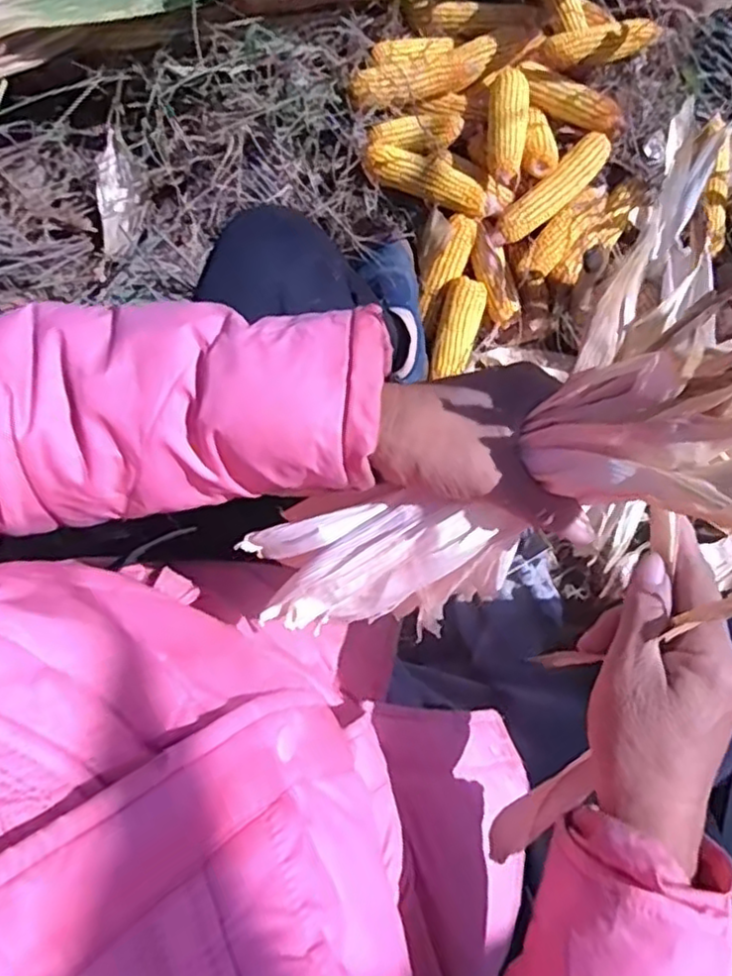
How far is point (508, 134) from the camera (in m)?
0.885
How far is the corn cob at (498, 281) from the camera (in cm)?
94.7
